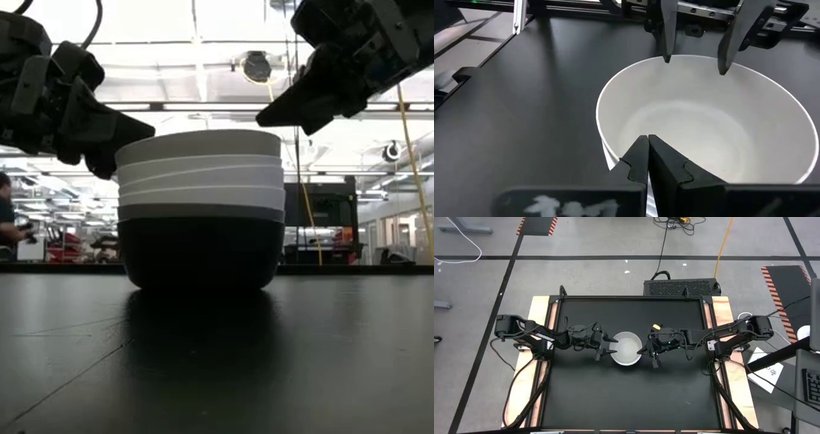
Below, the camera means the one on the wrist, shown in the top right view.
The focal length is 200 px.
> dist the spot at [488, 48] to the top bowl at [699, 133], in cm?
about 53.1 cm
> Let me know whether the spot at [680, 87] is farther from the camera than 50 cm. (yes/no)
no
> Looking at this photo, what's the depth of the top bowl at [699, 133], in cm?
about 21.4 cm
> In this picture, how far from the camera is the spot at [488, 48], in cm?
about 48.0 cm
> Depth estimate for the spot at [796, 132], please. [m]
about 0.145 m
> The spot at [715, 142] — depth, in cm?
about 20.5 cm
